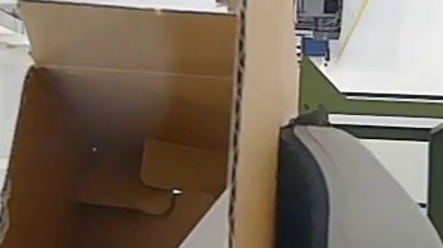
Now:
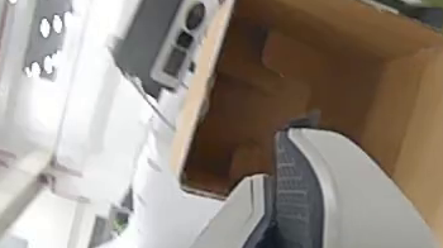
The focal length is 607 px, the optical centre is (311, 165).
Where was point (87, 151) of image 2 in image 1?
out of view
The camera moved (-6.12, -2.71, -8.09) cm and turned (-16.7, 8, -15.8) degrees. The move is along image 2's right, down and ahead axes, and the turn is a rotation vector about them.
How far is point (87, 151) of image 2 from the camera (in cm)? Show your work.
Match in image 1: out of view, so can't triangulate
Depth ≈ 589.5 cm
